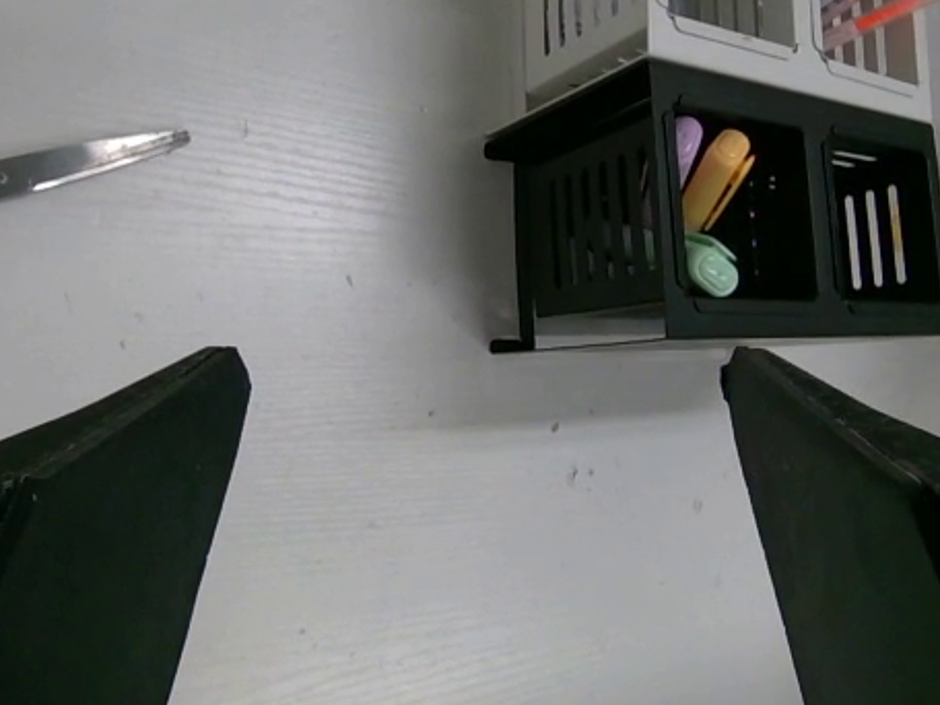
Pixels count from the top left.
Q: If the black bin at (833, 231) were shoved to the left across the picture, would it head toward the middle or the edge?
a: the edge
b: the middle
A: b
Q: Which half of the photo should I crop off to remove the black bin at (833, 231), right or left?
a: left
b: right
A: b
